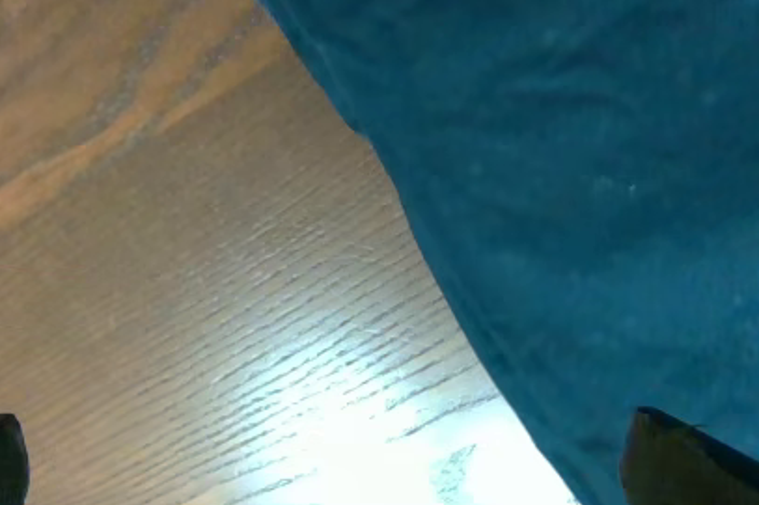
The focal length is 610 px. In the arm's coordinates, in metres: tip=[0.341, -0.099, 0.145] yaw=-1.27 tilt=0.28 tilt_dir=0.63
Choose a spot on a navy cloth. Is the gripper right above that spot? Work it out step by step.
Navy cloth: at (620, 75)
Spot straight below the gripper: (356, 263)
Offset right in the image ≈ 0.095 m
Offset up in the image ≈ 0.074 m
Image right, in the arm's axes = (cos(yaw), sin(yaw)) = (cos(-1.27), sin(-1.27)) = (0.296, -0.955)
Image up, in the arm's axes = (-sin(yaw), cos(yaw)) = (0.955, 0.296)
Move = offset right * image right + offset up * image up = 0.095 * (0.296, -0.955) + 0.074 * (0.955, 0.296) = (0.099, -0.069) m
Goal = tip + move = (0.341, -0.099) + (0.099, -0.069) = (0.440, -0.168) m
Length of the move = sqrt(0.099^2 + (-0.069)^2) = 0.121 m
Lined up (within 0.02 m)? 0.121 >= 0.02, so no
